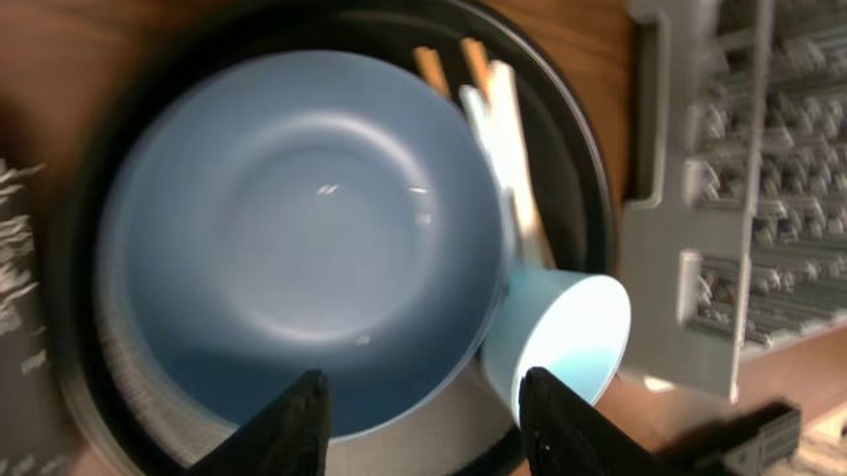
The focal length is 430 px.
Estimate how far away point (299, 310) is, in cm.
26.1
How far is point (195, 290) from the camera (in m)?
0.23
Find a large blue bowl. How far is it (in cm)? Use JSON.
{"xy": [301, 255], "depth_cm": 25.7}
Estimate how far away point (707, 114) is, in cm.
30.8
